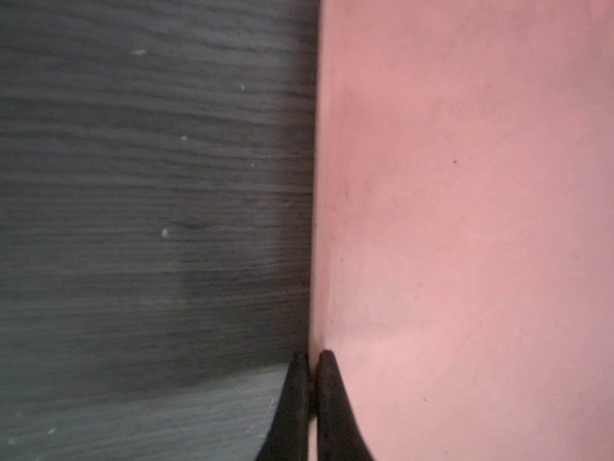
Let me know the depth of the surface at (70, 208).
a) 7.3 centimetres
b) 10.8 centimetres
a) 7.3 centimetres

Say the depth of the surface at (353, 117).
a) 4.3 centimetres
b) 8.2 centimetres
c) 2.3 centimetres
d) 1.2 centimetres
b) 8.2 centimetres

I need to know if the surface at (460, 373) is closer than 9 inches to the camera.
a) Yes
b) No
a) Yes

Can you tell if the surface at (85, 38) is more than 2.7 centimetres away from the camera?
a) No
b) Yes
b) Yes

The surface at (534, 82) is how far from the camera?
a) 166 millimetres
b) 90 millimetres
b) 90 millimetres

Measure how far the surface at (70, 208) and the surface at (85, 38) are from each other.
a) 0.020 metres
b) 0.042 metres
b) 0.042 metres

